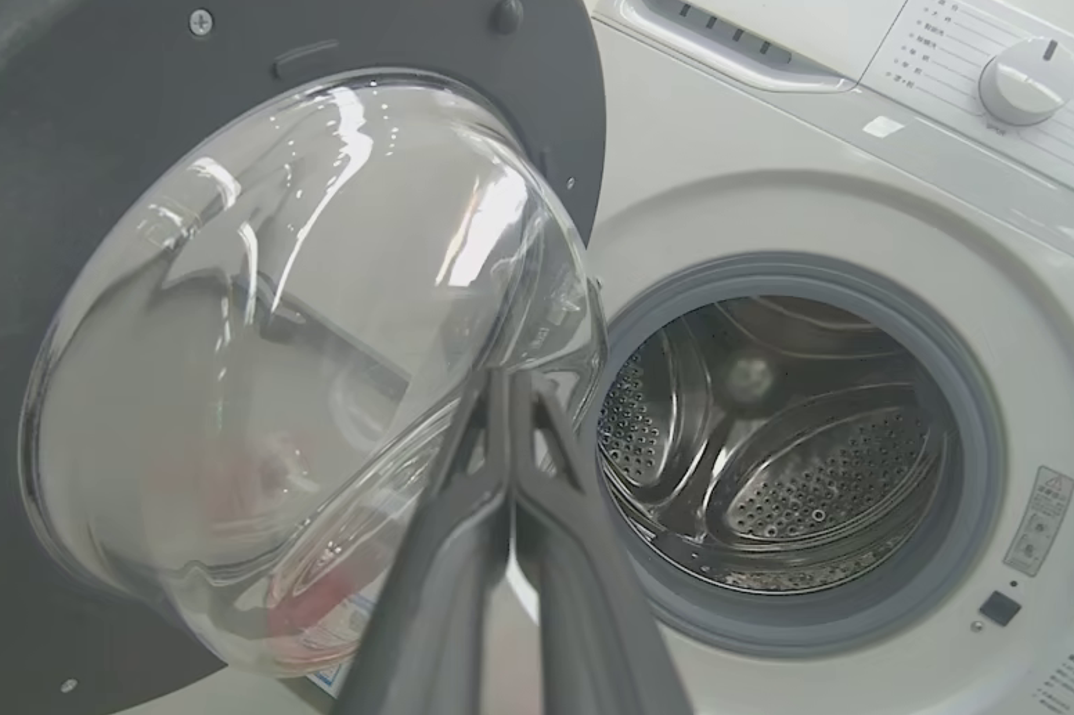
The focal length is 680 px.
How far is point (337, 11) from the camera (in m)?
0.212
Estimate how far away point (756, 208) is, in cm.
49.0
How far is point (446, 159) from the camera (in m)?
0.227
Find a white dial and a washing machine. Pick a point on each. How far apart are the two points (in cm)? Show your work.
White dial: pixel (1031, 71), depth ≈ 41.5 cm
Washing machine: pixel (177, 115), depth ≈ 19.1 cm
Gap in the image plane ≈ 43.6 cm
Depth gap = 41.5 - 19.1 = 22.4 cm
Total distance = sqrt(gap in the image plane^2 + depth gap^2) = sqrt(43.6^2 + 22.4^2) = 49.0 cm
